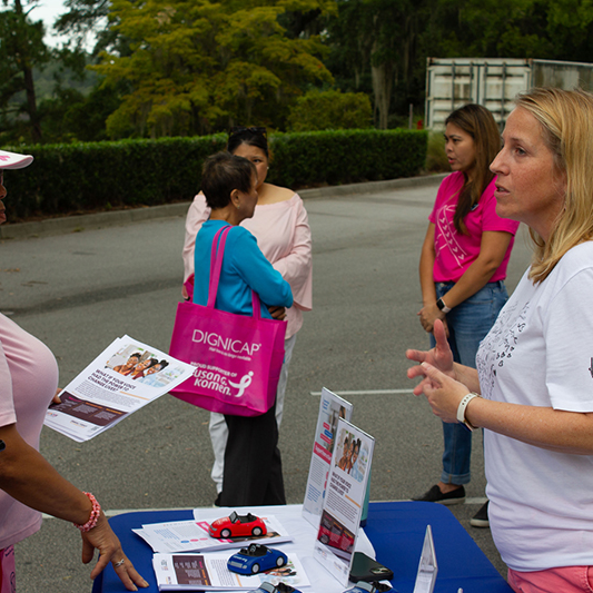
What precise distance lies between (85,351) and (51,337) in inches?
25.9

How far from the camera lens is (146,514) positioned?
2.51 m

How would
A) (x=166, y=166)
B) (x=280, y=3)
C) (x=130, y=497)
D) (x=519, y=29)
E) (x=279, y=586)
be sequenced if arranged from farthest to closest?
(x=519, y=29)
(x=280, y=3)
(x=166, y=166)
(x=130, y=497)
(x=279, y=586)

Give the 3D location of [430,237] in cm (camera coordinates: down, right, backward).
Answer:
(-35, 80, -452)

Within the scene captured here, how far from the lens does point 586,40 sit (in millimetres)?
42303

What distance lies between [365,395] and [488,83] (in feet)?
75.0

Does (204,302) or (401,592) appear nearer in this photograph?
(401,592)

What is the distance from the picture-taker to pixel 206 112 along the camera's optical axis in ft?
83.0

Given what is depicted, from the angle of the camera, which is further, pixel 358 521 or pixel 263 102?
pixel 263 102

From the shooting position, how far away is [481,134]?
13.1 ft

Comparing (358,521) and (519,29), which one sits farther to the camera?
(519,29)

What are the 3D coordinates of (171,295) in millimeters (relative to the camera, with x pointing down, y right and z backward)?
(-14, -1551, -9342)

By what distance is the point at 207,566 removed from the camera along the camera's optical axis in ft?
6.97

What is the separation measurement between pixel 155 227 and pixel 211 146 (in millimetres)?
3846

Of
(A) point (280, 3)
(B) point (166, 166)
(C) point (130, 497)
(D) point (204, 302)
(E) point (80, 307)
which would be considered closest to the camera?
(D) point (204, 302)

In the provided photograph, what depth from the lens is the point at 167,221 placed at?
51.8 feet

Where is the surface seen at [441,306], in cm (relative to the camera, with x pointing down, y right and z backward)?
(6, 79, -415)

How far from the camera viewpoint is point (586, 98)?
6.39 feet

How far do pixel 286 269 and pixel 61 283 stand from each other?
6.67 metres

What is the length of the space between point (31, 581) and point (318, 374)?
3404 mm

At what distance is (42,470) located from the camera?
6.14 ft

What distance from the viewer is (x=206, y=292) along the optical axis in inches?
140

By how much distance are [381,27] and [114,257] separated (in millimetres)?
35357
